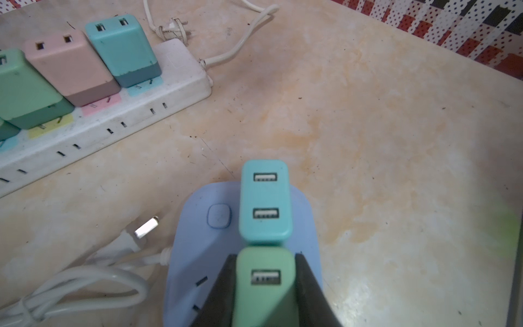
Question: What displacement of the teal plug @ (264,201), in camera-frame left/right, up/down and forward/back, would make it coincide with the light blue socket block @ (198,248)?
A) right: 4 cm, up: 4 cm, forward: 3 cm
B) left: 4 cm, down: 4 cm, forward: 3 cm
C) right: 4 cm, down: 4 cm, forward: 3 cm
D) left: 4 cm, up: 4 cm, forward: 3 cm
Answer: B

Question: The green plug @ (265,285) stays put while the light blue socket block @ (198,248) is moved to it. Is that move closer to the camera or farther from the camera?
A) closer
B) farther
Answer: A

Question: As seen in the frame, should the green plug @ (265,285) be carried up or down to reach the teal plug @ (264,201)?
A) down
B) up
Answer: B

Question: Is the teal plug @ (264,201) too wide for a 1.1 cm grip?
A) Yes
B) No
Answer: A

